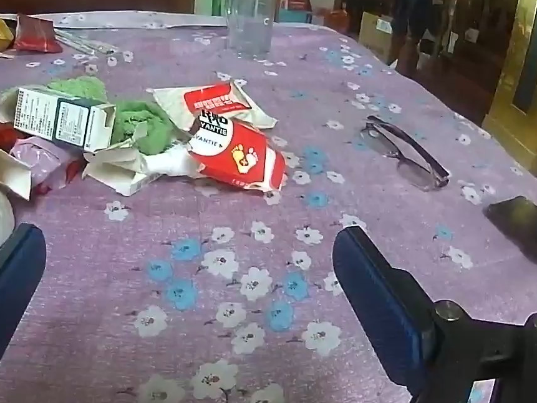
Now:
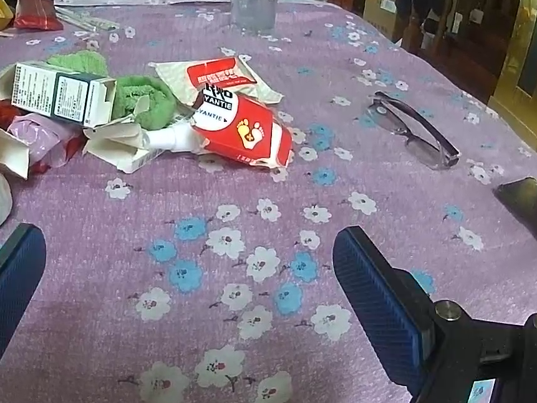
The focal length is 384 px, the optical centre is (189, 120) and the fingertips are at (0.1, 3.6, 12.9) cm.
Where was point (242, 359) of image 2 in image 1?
[236, 372]
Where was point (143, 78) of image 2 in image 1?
[141, 103]
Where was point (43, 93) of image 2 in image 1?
[44, 117]
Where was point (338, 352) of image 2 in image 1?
[329, 366]
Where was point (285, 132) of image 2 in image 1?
[279, 157]
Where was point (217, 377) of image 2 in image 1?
[212, 389]
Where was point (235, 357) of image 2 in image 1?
[229, 370]
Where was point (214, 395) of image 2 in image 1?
out of view
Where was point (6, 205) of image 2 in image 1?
[9, 224]
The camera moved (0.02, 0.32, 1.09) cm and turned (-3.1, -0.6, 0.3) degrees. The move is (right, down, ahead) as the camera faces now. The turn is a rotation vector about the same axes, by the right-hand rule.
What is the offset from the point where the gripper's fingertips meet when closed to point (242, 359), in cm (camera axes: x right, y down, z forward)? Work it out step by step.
Match in image 1: (236, 372)
Lens distortion: too large to triangulate
Depth ≈ 15.6 cm
Right of the camera ≈ 2.6 cm
Down from the camera ≈ 11.4 cm
From the fingertips = (right, down, depth) - fingertips = (2.6, 11.4, 15.6) - (0.1, 3.6, 12.9) = (2.5, 7.8, 2.7) cm
Would the fingertips close on that exact spot? no
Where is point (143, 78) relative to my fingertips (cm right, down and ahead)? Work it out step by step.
Match in image 1: (141, 103)
Lens distortion: small
Corrected for the turn = (141, 103) rotated by (3.1, 0.6, -0.3) degrees = (145, 82)
Shift in y = 82 - 78 = 4 px, too small to triangulate
Depth ≈ 34.8 cm
Right of the camera = (x - centre x) × depth / focal length = (143 - 189) × 34.8 / 384 = -4.2 cm
Down from the camera = (y - centre y) × depth / focal length = (78 - 120) × 34.8 / 384 = -3.8 cm
From the fingertips = (right, down, depth) - fingertips = (-4.2, -3.8, 34.8) - (0.1, 3.6, 12.9) = (-4.3, -7.4, 21.9) cm
Would the fingertips close on that exact spot? no
